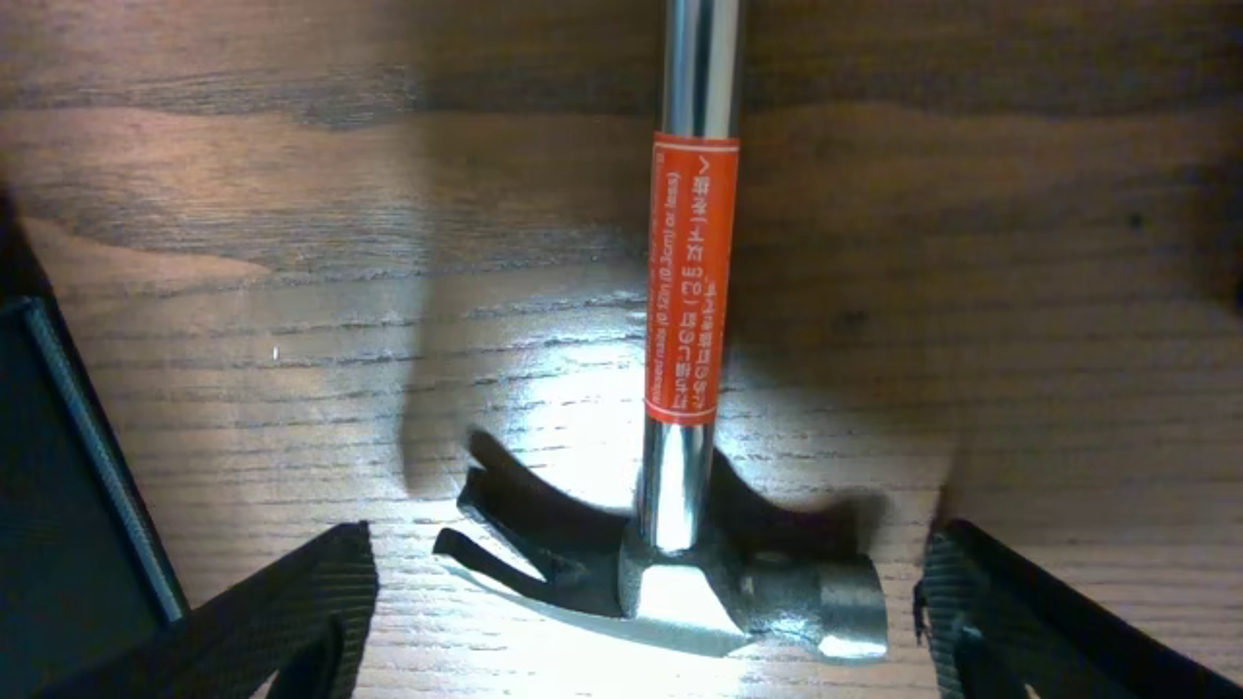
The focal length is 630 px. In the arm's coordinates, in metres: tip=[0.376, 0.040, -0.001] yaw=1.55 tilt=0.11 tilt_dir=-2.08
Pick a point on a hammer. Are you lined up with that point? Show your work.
Hammer: pixel (678, 583)
Spot straight below the gripper: (614, 577)
Gap right in the picture ≈ 0.009 m
Gap up in the picture ≈ 0.002 m
Picture right, in the arm's axes = (cos(yaw), sin(yaw)) = (cos(1.55), sin(1.55)) = (0.021, 1.000)
Picture up, in the arm's axes = (-sin(yaw), cos(yaw)) = (-1.000, 0.021)
Move = gap right · picture right + gap up · picture up = 0.009 · (0.021, 1.000) + 0.002 · (-1.000, 0.021) = (-0.002, 0.009) m
Goal = tip + move = (0.376, 0.040) + (-0.002, 0.009) = (0.374, 0.049) m
Distance to move = √((-0.002)² + 0.009²) = 0.009 m
Lined up (within 0.02 m)? 0.009 < 0.02, so yes
